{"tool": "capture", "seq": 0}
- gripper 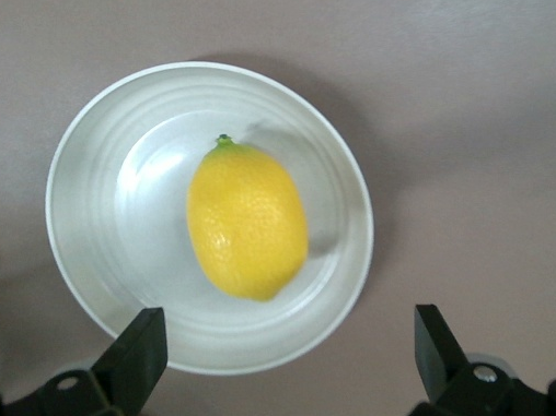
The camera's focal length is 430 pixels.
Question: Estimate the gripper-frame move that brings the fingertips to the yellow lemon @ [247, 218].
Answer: Go 24 millimeters to the left, 25 millimeters up and 44 millimeters forward.

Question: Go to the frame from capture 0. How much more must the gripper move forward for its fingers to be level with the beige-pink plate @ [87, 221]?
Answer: 111 millimeters more.

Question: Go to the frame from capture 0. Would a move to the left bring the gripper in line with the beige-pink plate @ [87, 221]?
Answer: yes

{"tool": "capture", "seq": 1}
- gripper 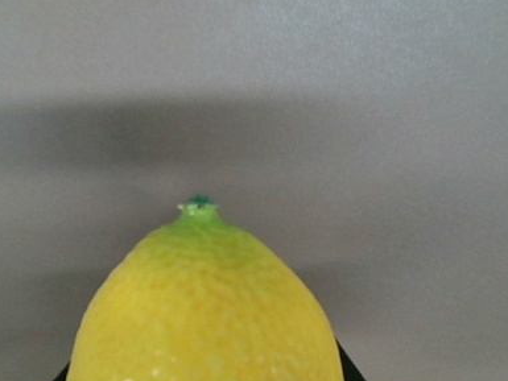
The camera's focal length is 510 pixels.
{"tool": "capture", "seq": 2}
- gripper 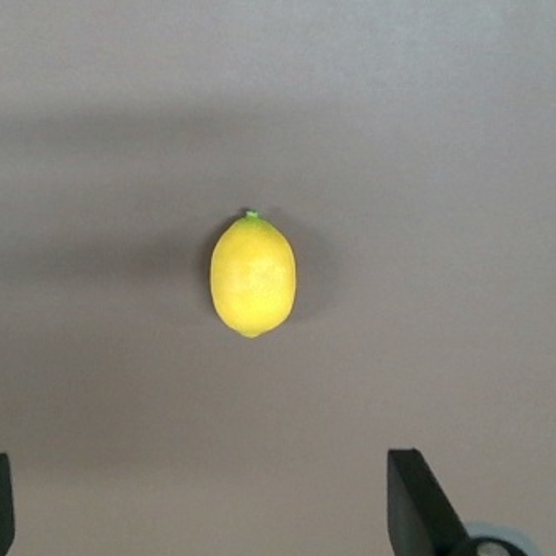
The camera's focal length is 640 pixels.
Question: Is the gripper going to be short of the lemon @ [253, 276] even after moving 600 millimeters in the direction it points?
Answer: no

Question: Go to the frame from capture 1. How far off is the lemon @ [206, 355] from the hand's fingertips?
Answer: That's about 76 millimeters.

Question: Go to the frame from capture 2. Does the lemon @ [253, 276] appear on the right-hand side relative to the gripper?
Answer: yes

